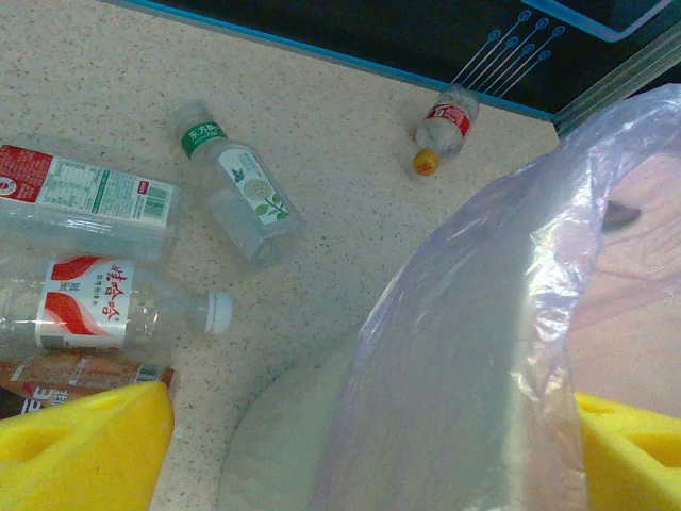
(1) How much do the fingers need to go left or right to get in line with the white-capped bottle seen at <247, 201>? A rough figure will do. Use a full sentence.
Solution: The left/right gap between the gripper fingers and the white-capped bottle seen at <247, 201> measures 8 cm to the left.
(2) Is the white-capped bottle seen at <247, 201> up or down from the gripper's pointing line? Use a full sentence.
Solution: In the gripper's frame, the vertical direction toward the white-capped bottle seen at <247, 201> is down.
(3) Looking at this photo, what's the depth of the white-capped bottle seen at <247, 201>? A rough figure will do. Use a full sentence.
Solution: The picture puts the white-capped bottle seen at <247, 201> at a depth of 33 cm.
